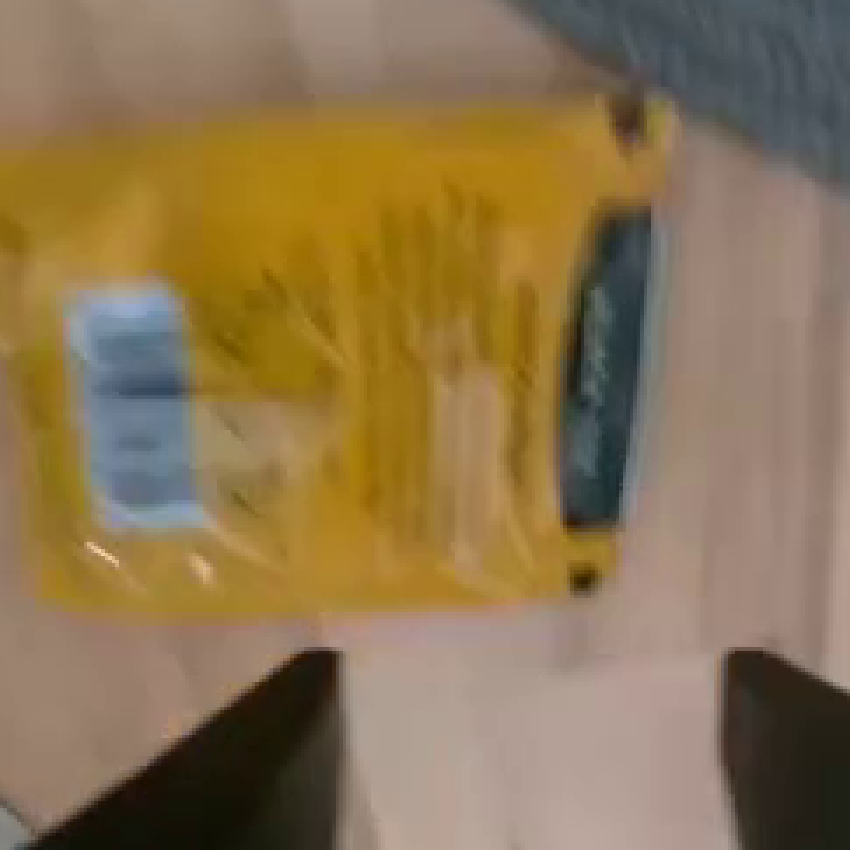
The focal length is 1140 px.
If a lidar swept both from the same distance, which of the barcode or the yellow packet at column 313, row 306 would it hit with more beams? the yellow packet
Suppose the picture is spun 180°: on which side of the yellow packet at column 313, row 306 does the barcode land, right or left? right
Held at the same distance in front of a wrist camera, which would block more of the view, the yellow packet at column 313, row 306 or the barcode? the yellow packet
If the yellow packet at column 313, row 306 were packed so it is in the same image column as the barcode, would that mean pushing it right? no
